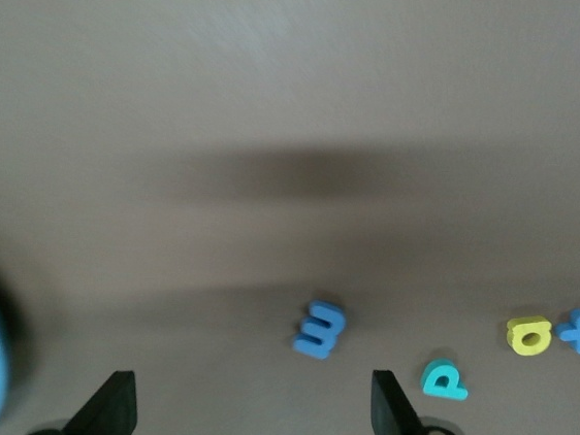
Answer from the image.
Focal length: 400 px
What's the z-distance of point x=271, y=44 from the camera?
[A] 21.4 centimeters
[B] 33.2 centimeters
[A]
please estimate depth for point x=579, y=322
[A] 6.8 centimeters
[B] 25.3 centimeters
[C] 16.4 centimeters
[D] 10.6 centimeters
[B]
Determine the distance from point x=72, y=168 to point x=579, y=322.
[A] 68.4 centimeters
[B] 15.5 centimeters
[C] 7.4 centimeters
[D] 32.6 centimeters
[D]
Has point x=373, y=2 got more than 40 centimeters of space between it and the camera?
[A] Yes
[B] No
[B]
